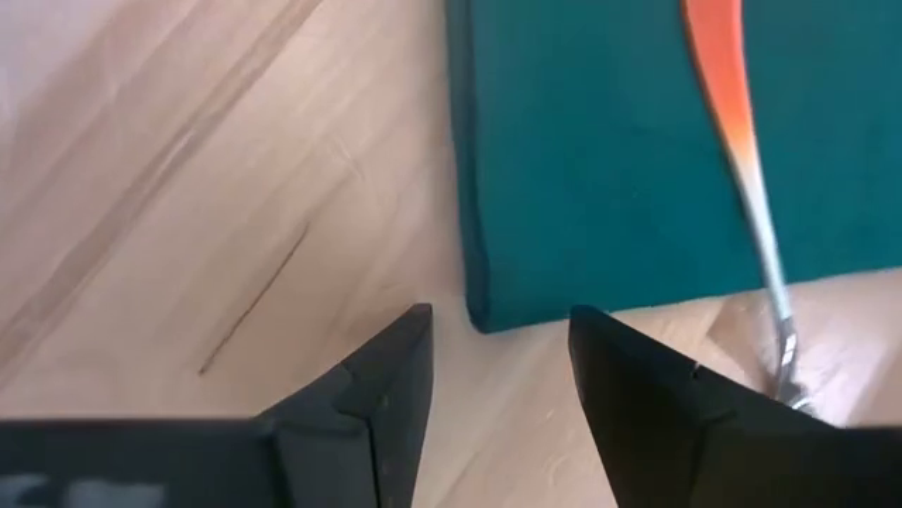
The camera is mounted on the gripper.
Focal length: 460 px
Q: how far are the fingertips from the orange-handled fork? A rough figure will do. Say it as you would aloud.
Four inches
